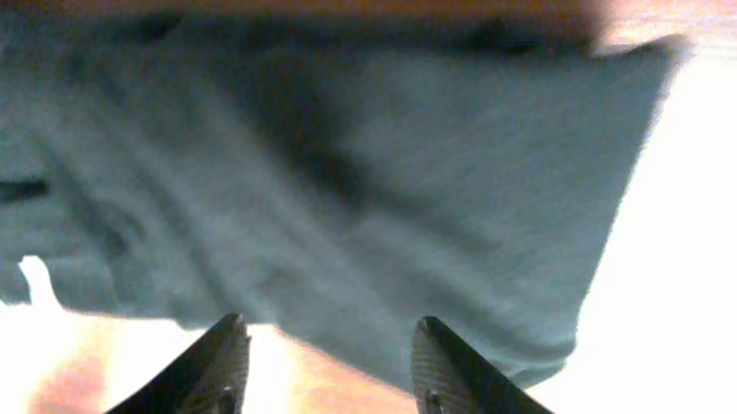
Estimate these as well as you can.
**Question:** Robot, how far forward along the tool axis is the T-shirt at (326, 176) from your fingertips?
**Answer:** 83 mm

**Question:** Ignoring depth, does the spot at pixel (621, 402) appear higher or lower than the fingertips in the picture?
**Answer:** lower

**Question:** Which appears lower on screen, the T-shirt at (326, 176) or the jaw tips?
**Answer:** the jaw tips

